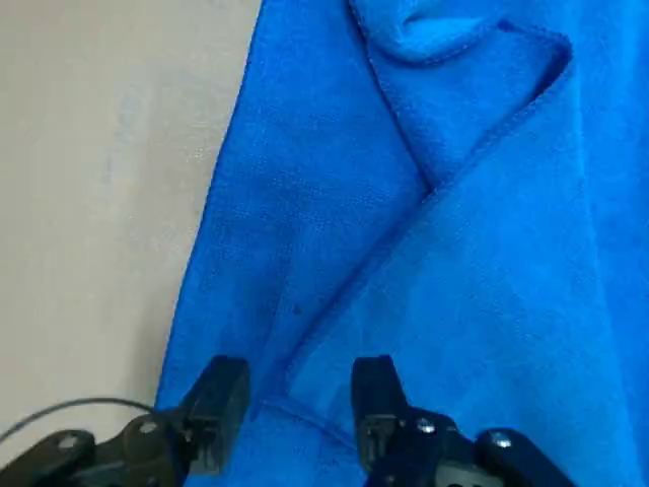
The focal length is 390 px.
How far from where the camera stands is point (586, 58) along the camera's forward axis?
177mm

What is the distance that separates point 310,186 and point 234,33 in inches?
2.70

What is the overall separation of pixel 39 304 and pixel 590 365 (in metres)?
0.264

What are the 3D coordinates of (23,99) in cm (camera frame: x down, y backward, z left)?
(-5.7, -15.0, 11.7)

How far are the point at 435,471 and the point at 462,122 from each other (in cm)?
13.8

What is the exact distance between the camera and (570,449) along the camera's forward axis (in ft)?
0.690

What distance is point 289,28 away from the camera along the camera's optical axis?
0.515 feet

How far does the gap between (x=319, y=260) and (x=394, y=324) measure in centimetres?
4.6

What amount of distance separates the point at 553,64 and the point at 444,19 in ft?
0.185

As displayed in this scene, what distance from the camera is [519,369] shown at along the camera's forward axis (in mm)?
195

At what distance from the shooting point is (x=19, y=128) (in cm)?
15.1

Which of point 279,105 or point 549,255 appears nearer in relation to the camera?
point 279,105

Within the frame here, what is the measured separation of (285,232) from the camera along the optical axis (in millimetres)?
169

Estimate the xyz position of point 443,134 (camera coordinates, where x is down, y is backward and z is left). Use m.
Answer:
(-0.049, -0.169, -0.050)

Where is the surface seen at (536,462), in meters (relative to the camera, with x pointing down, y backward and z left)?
(0.049, -0.089, -0.048)

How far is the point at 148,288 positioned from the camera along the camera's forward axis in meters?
0.168

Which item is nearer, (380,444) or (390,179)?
(380,444)

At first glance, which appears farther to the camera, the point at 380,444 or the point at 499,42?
the point at 499,42

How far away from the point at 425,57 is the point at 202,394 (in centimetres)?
14.7

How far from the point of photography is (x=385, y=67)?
0.162 m

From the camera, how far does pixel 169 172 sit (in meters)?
0.162

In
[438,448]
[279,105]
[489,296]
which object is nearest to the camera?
[438,448]

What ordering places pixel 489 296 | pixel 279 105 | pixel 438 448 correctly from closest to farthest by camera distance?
pixel 438 448, pixel 279 105, pixel 489 296
